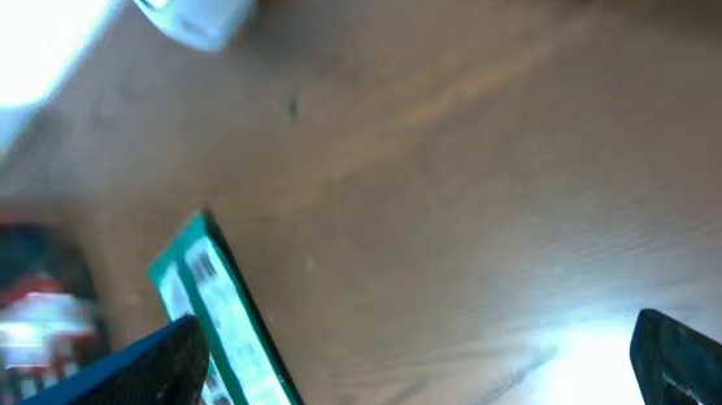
- How far from the tips of my gripper is the green-edged flat pack at (222, 308)? A rough figure will do. Answer in a sentence.
- From the fingertips, the distance to the green-edged flat pack at (222, 308) comes to 40 cm.
